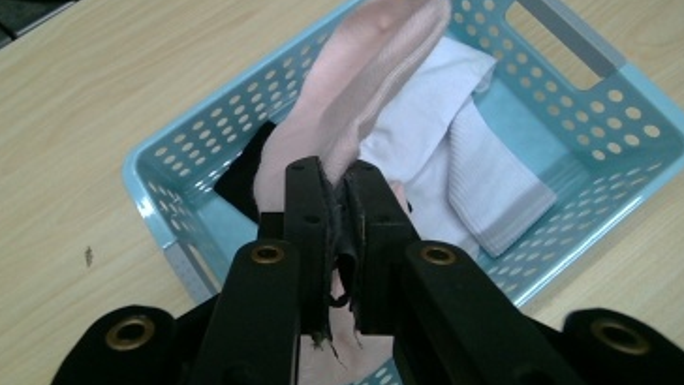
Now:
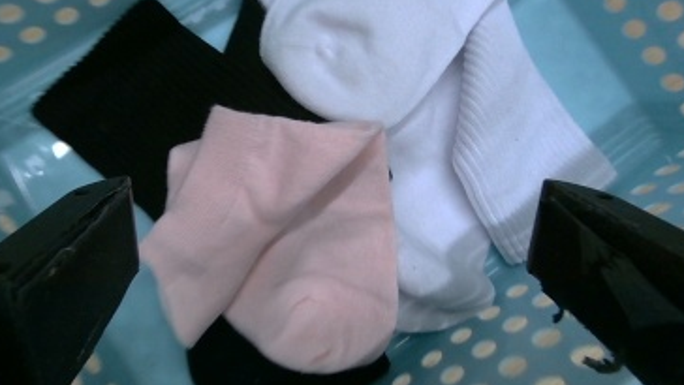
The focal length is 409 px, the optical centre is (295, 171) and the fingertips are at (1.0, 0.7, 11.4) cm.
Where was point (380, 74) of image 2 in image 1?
[398, 153]
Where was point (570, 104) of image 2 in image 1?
[524, 157]
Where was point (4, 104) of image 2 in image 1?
[198, 185]
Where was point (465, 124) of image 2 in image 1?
[452, 176]
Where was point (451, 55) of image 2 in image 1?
[439, 138]
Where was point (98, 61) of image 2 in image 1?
[245, 158]
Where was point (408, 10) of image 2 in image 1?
[411, 117]
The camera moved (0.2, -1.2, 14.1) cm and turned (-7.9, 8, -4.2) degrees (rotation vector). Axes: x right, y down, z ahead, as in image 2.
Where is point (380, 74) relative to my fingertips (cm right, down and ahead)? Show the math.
Match in image 1: (398, 153)
Lens distortion: small
With the camera's turn undone = (398, 153) rotated by (7.9, -8, 4.2) degrees = (343, 102)
Shift in x = 343 − 380 = -37 px
Pixels from centre = 343 − 295 = 48 px
Depth = (focal length × move right − pixels from centre × move ahead) / shift = (409 × 0.2 − 48 × 14.1) / (-37) = (81.8 − 676.8) / (-37) = -595 / (-37) = 16.1 cm
Right of the camera = (x − centre x) × depth / focal length = (380 − 295) × 16.1 / 409 = 3.3 cm
Down from the camera = (y − centre y) × depth / focal length = (74 − 171) × 16.1 / 409 = -3.8 cm
From the fingertips = (right, down, depth) − fingertips = (3.3, -3.8, 16.1) − (1.0, 0.7, 11.4) = (2.3, -4.5, 4.7) cm
Between the fingers? no
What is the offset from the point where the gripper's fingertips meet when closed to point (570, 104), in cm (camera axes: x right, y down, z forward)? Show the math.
Match in image 1: (524, 157)
Lens distortion: small
With the camera's turn undone = (524, 157) rotated by (7.9, -8, 4.2) degrees = (458, 117)
Shift in x = 458 − 570 = -112 px
Pixels from centre = 458 − 295 = 163 px
Depth = (focal length × move right − pixels from centre × move ahead) / shift = (409 × 0.2 − 163 × 14.1) / (-112) = (81.8 − 2298.3) / (-112) = -2216.5 / (-112) = 19.8 cm
Right of the camera ≈ 13.5 cm
Down from the camera ≈ -3.3 cm
From the fingertips = (right, down, depth) − fingertips = (13.5, -3.3, 19.8) − (1.0, 0.7, 11.4) = (12.5, -4.0, 8.4) cm
Between the fingers? no
